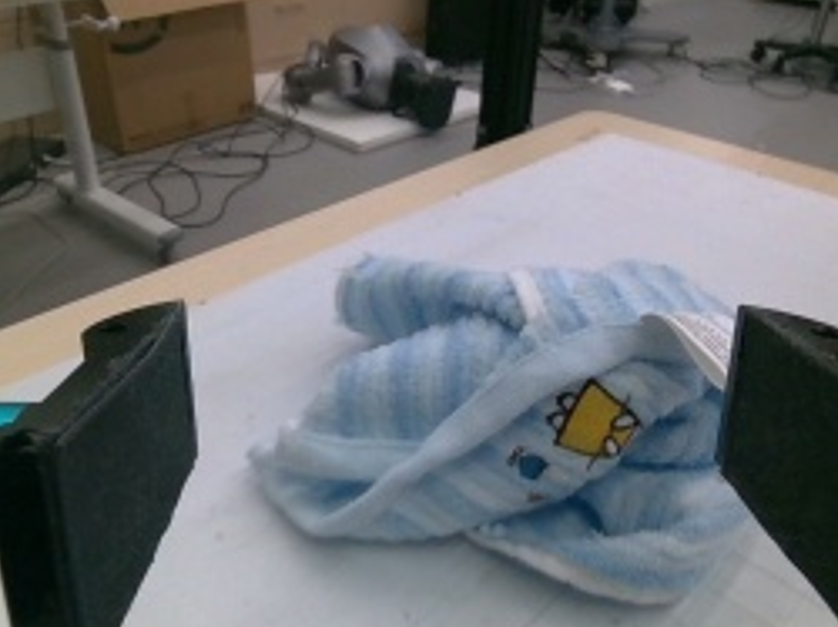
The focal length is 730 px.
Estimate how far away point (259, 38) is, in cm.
277.8
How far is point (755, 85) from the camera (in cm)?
301.5
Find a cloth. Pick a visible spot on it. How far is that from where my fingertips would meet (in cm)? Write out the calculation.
Where the fingertips would meet: at (447, 359), depth ≈ 11.4 cm
Cloth: at (511, 430), depth ≈ 23.1 cm
Forward = object depth − fingertip depth = 23.1 − 11.4 = 11.7 cm
Right of the fingertips ≈ 3.0 cm
Down from the fingertips ≈ 3.0 cm
Straight-line distance = √(forward² + right² + down²) = √(11.7² + 3.0² + 3.0²) = 12.4 cm
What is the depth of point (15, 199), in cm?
201.0
